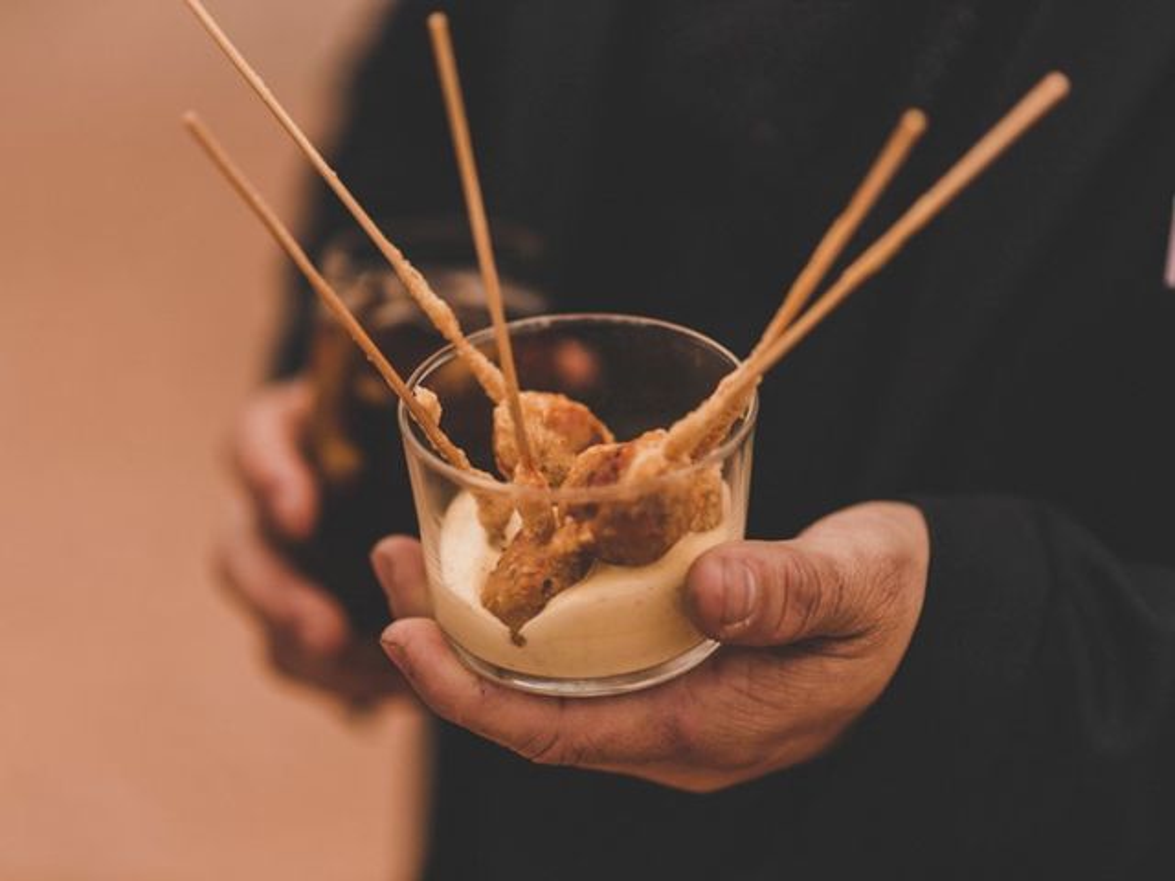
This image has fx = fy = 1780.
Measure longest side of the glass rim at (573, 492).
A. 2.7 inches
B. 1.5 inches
A. 2.7 inches
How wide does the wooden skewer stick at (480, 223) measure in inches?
0.1 inches
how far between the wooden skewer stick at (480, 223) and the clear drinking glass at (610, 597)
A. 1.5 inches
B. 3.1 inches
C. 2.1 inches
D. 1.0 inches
B. 3.1 inches
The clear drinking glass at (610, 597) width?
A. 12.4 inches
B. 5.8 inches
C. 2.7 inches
C. 2.7 inches
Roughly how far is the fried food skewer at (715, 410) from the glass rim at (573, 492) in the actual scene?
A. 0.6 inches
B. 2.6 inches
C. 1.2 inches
C. 1.2 inches
